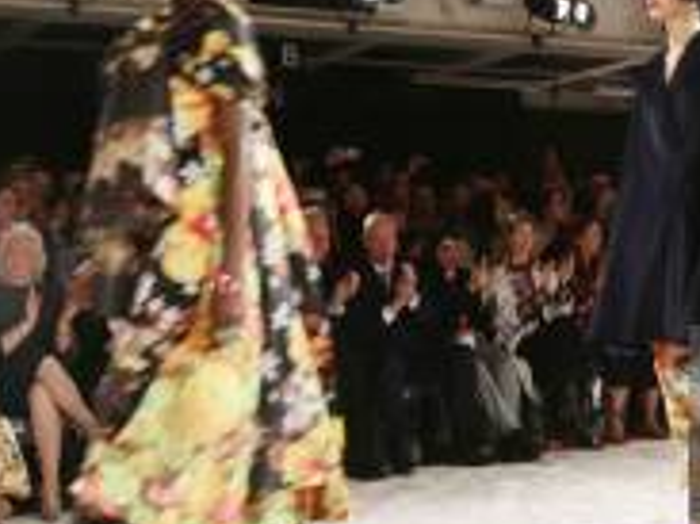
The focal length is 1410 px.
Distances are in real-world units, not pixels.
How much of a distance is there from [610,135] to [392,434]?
8.35 m

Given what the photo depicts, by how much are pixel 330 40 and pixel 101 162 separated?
7.58 m

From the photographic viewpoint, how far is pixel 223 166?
102 inches

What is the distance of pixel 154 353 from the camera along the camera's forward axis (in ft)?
8.33

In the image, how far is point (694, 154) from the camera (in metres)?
3.30

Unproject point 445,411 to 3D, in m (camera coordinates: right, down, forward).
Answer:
(0.44, 0.67, 6.38)

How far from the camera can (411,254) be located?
642 cm

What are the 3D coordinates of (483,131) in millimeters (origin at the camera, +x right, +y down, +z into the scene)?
(1243, -1201, 12917)

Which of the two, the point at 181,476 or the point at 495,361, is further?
the point at 495,361

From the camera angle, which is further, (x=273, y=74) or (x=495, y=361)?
(x=273, y=74)

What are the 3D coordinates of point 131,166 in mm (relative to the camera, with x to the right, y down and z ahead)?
(-391, -175, 2602)

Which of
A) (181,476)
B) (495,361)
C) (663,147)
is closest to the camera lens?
(181,476)

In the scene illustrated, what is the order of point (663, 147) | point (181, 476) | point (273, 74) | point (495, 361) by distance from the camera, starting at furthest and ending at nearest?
point (273, 74) > point (495, 361) > point (663, 147) > point (181, 476)

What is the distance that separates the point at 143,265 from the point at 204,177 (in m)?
0.19

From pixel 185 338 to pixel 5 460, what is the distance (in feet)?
9.43

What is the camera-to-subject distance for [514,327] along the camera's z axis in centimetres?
669

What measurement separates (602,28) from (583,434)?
4358 millimetres

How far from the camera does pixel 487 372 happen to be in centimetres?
646

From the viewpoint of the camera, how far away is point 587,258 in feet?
23.7

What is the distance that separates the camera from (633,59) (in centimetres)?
1097

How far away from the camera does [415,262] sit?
6427mm

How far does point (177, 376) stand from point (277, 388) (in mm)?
201

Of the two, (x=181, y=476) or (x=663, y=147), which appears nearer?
(x=181, y=476)
